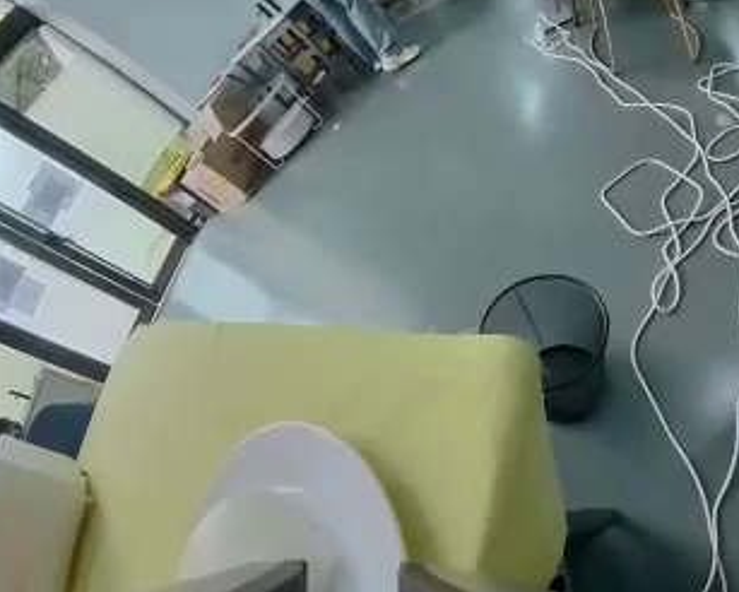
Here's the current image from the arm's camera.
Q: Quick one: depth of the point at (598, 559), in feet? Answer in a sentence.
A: From the lens, the point at (598, 559) is about 1.7 ft away.
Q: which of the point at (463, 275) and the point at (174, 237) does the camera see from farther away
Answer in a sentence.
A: Of the point at (463, 275) and the point at (174, 237), the more distant from the viewpoint is the point at (174, 237).
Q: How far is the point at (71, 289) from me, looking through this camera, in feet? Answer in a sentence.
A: Along the camera's viewing axis, the point at (71, 289) is 8.7 ft out.
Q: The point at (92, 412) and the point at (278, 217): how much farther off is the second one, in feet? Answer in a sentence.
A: The range offset of the point at (278, 217) beyond the point at (92, 412) is 6.0 ft.
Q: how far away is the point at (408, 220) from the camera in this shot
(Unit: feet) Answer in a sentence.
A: The range from the camera to the point at (408, 220) is 5.0 ft.
